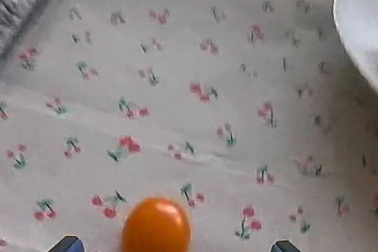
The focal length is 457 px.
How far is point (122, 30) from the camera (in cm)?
30.5
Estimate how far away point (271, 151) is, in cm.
26.0
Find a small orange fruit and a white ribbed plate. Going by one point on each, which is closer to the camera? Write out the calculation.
Small orange fruit: pixel (155, 240), depth ≈ 18.6 cm
White ribbed plate: pixel (368, 12), depth ≈ 32.4 cm
Comparison: 18.6 < 32.4
Closer to the camera: small orange fruit
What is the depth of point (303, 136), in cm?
27.1
